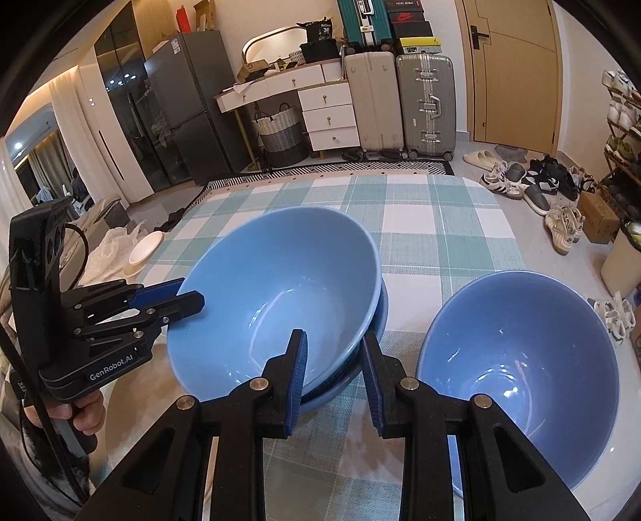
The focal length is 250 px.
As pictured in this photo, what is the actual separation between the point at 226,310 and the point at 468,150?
222.2cm

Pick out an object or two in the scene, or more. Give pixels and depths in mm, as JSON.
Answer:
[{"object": "large blue bowl", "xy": [281, 281], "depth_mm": 237}]

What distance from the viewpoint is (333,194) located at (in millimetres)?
478

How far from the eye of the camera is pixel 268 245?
0.756 feet

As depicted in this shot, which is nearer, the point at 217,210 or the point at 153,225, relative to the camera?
the point at 217,210

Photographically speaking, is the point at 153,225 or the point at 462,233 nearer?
the point at 462,233

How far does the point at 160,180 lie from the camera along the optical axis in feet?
8.091

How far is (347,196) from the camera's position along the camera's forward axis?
46.2cm

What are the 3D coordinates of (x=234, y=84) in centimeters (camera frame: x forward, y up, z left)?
(150.7, 165.2, 83.5)

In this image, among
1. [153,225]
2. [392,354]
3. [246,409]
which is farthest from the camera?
[153,225]

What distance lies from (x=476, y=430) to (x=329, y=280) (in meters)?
0.169

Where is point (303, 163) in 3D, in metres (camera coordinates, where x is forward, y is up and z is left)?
(1.943, 0.963, 0.239)

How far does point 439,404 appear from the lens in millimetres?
63

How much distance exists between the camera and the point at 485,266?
0.934 ft

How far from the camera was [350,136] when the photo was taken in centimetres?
167.1

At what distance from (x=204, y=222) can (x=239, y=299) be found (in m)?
0.417

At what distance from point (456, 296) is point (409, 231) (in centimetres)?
21.5

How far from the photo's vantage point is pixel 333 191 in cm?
48.6
